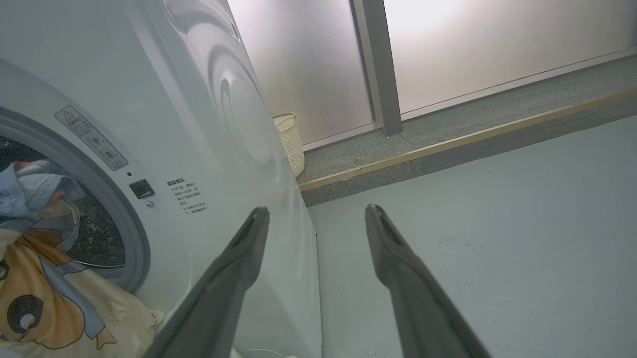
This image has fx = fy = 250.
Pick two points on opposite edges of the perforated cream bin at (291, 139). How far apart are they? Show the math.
Actual size ~ 26.5 cm
Opposite edges: (283, 114), (302, 171)
Apparent size = sqrt((302 - 283)**2 + (171 - 114)**2) = 60 px
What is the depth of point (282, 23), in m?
1.108
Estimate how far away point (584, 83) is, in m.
1.028
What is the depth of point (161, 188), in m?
0.286
